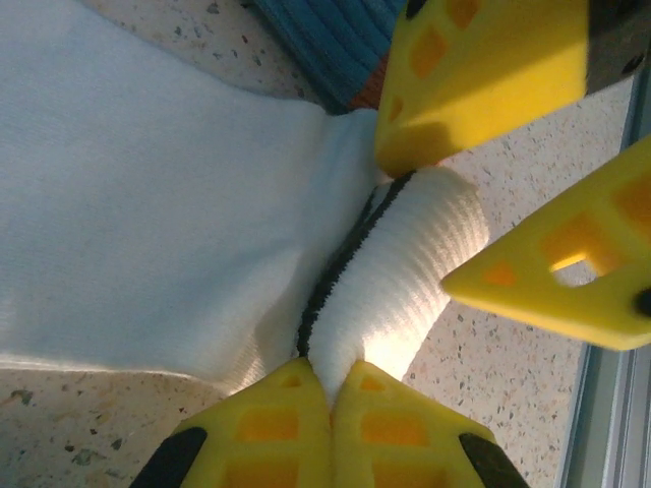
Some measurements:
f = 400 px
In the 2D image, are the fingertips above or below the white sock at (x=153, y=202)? In the 2D image, the fingertips are below the white sock at (x=153, y=202).
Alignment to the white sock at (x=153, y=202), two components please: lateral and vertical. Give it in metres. You'd go 0.044m to the left and 0.037m up.
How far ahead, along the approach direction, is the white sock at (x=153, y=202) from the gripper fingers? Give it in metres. 0.023m.
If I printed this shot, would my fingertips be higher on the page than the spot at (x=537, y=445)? Yes.
